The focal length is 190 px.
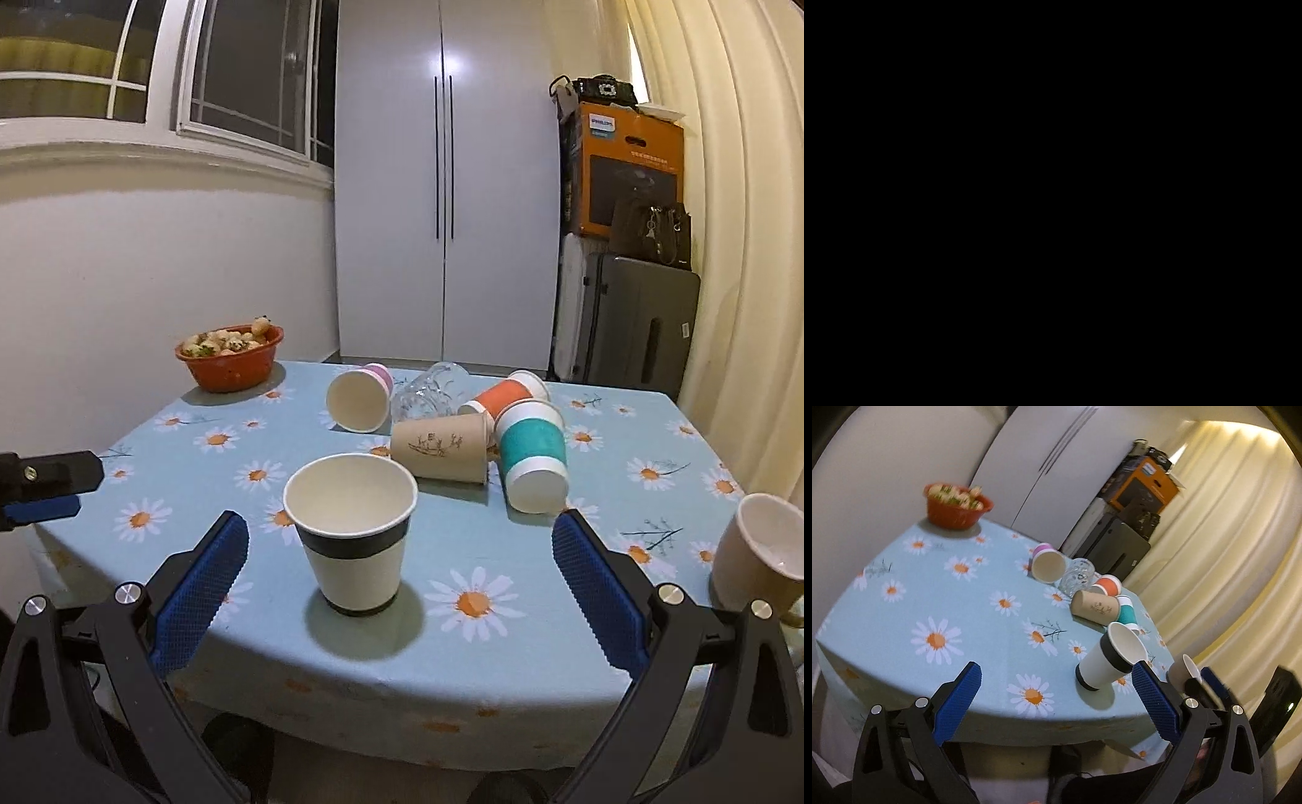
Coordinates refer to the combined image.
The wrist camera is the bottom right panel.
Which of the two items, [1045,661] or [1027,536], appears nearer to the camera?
[1045,661]

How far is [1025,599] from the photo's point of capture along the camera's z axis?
1.107 ft

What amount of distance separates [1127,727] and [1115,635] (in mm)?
281

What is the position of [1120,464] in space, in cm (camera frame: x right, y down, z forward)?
(56.4, -131.3, 125.5)

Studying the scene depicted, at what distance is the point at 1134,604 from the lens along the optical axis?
0.67 meters

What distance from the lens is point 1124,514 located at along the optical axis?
122.2cm

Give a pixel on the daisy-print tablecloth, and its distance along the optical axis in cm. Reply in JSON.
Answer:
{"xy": [940, 596], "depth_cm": 23.2}

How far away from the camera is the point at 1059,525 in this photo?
1.61 m

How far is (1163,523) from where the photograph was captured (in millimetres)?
1238

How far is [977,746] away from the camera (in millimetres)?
418

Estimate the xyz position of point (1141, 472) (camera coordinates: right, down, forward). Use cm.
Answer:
(64.0, -105.8, 104.8)

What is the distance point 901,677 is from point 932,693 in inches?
1.52

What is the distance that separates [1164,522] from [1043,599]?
142.8 cm

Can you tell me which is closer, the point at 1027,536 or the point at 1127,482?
the point at 1127,482

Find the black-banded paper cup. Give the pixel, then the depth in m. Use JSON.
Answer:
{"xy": [1110, 657], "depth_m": 0.220}

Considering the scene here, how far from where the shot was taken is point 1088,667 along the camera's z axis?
0.828 feet

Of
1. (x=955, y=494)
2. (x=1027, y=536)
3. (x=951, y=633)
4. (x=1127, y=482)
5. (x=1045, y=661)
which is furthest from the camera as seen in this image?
(x=1027, y=536)

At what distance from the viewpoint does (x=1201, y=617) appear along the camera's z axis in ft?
2.71

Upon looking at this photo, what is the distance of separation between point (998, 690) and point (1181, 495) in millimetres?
1784
